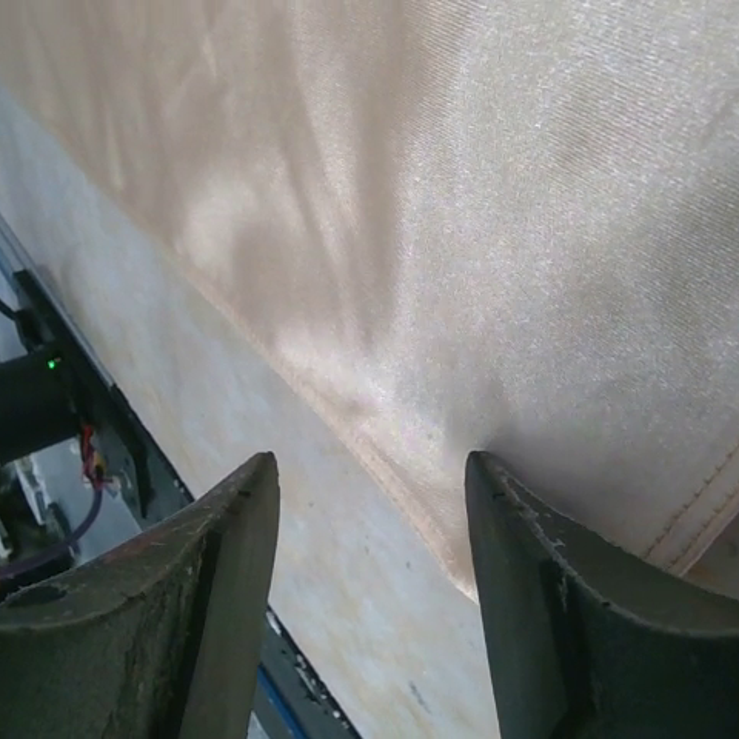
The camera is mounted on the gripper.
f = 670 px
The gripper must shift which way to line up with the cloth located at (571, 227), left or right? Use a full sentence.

To grasp the cloth located at (571, 227), the jaws have to slide right.

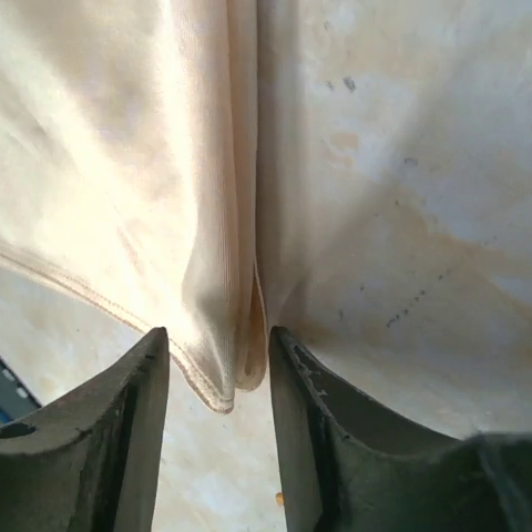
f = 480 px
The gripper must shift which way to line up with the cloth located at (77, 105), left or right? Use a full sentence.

To grasp the cloth located at (77, 105), the jaws have to slide left.

